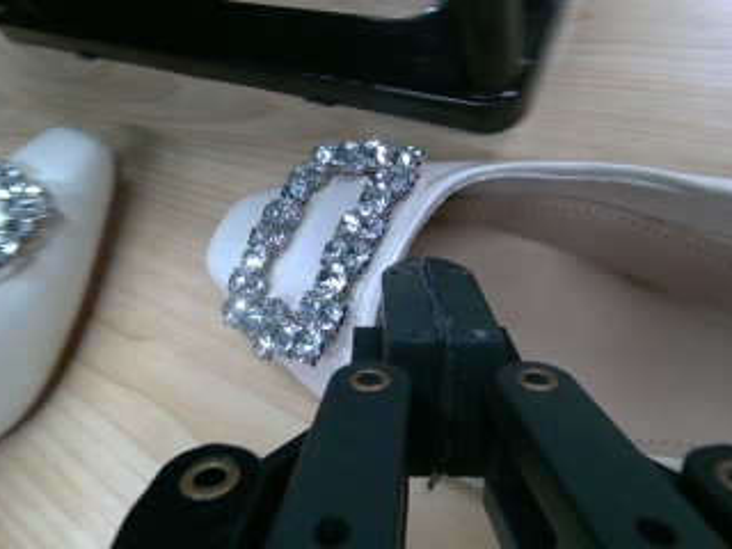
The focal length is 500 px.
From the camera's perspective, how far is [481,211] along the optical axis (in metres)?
0.144

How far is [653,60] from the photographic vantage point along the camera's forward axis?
0.479 feet

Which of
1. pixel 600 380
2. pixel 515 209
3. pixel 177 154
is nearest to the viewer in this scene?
pixel 600 380

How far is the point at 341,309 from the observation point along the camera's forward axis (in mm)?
129

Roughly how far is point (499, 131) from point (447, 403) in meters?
0.104

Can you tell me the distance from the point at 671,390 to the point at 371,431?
0.069 metres

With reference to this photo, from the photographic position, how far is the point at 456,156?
15.6cm

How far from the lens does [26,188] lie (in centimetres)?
15.8

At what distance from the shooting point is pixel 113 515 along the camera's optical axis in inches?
6.07

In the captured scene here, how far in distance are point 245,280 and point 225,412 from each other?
4.1 centimetres

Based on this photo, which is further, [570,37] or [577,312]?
[570,37]

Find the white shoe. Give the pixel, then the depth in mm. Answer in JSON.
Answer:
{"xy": [632, 298], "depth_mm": 110}

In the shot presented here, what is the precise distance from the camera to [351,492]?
52mm

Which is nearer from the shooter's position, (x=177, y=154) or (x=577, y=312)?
(x=577, y=312)

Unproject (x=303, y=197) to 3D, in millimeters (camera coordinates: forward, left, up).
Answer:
(158, 20, 24)

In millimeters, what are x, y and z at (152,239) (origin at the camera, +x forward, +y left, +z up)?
(185, 78, 13)

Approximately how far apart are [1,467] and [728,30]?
271 mm

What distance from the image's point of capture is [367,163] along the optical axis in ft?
0.497
